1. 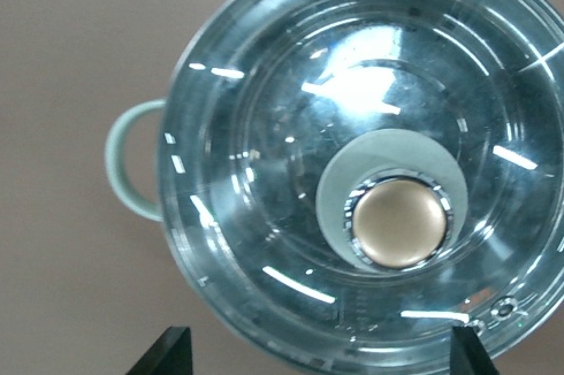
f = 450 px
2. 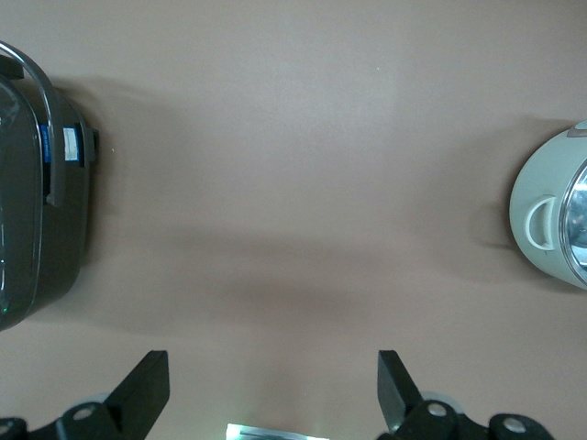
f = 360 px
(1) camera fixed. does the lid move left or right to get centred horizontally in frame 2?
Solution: right
